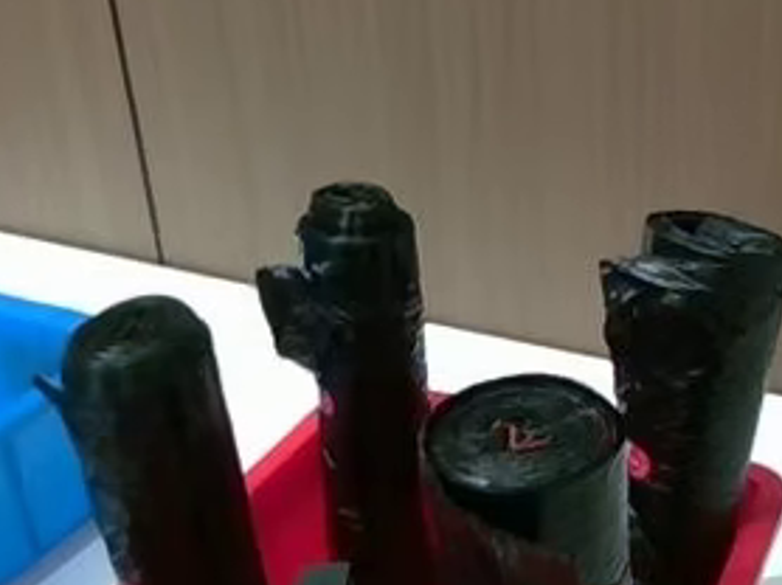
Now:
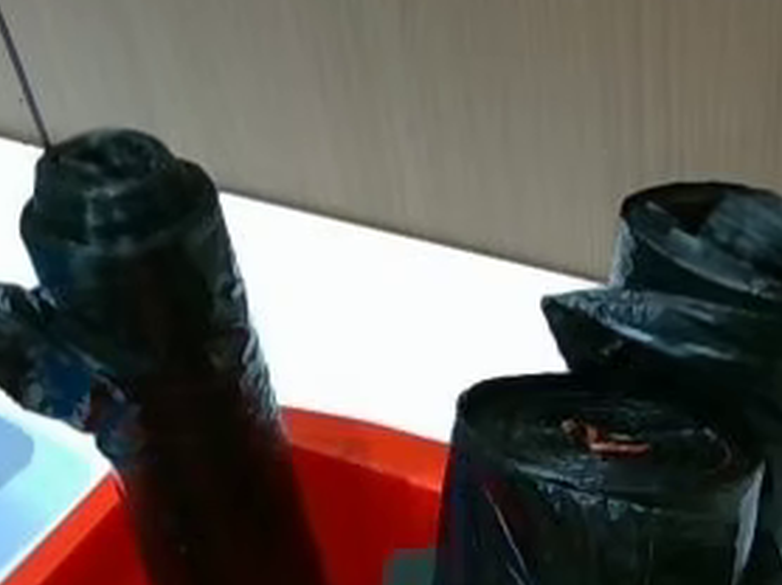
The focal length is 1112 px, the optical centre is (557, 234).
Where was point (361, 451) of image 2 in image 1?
hidden
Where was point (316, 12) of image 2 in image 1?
[403, 155]
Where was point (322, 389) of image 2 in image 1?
hidden
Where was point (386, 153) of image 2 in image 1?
[446, 261]
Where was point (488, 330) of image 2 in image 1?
hidden
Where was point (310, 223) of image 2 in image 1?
hidden
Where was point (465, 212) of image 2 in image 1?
[504, 307]
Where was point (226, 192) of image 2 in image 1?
hidden
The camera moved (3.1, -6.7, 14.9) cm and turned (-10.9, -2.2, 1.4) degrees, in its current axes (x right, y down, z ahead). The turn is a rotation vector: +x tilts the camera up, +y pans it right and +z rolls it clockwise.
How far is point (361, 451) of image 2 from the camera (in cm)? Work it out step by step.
Match in image 1: hidden, so can't triangulate
Estimated depth ≈ 27.4 cm
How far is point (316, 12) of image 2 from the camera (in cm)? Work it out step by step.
Match in image 1: (403, 155)
Lens distortion: small
Without the rotation = (403, 155) rotated by (10.9, 2.2, -1.4) degrees = (438, -59)
Shift in x = 438 − 316 = 122 px
Pixels from centre = 438 − 557 = -119 px
Depth = (focal length × move right − pixels from centre × move ahead) / shift = (1112 × 3.1 − (-119) × 14.9) / 122 = (3447.2 − (-1773.1)) / 122 = 5220.3 / 122 = 42.8 cm
